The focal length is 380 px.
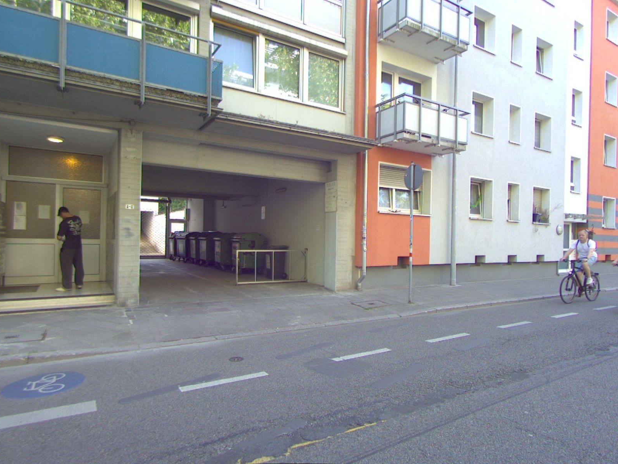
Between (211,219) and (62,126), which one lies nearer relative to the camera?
(62,126)

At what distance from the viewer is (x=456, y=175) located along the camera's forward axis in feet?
41.0

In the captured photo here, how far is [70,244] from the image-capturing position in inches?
306

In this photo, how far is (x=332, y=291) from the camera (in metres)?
9.86

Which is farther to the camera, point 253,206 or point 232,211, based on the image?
point 232,211

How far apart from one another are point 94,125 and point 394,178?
7877 millimetres

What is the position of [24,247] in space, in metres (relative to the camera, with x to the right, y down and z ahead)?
(-6.51, 0.35, 8.46)

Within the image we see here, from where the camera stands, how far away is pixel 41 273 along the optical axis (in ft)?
28.3

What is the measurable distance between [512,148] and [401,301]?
347 inches

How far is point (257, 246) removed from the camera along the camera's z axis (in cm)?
1335

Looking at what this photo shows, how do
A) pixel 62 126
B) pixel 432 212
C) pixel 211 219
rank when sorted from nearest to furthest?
pixel 62 126 → pixel 432 212 → pixel 211 219

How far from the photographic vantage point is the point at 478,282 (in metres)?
12.3

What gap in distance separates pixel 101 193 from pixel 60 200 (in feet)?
2.94

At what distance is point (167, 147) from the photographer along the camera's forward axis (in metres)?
8.29

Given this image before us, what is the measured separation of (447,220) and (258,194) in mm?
6799

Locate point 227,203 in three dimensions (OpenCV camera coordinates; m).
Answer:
(-3.72, -1.24, 17.21)

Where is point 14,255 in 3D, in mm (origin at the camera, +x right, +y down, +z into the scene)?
(-6683, 505, 8353)

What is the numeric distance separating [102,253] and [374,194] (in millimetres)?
7245

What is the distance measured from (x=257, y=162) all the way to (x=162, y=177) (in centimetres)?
484

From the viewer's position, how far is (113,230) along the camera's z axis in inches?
293

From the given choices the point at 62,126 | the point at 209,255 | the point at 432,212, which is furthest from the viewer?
the point at 209,255

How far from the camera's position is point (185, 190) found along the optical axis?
13.8 metres

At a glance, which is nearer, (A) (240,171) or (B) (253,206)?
(A) (240,171)
